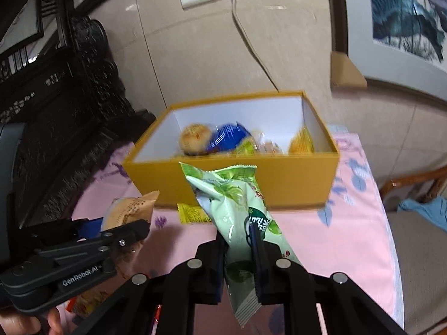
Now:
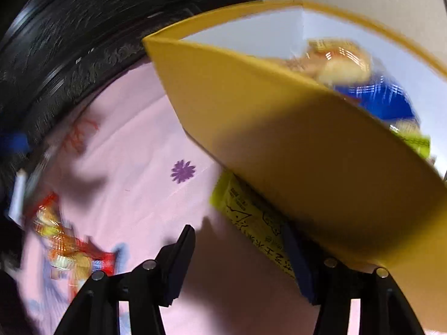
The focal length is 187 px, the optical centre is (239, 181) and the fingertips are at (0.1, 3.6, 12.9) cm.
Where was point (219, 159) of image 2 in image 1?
[173, 205]
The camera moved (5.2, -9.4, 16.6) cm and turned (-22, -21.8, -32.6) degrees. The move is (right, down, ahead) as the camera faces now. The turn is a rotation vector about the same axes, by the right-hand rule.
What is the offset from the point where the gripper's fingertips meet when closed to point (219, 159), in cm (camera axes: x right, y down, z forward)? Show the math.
In image 1: (173, 205)
Lens distortion: too large to triangulate
Depth by eye ≈ 16.1 cm
Right of the camera = (x - centre x) × depth / focal length = (219 - 239) × 16.1 / 187 = -1.7 cm
Down from the camera = (y - centre y) × depth / focal length = (159 - 181) × 16.1 / 187 = -1.9 cm
Offset = (right, down, depth) - fingertips = (-1.7, -1.9, 16.1) - (0.1, 3.6, 12.9) = (-1.8, -5.5, 3.2) cm
Between the fingers? no
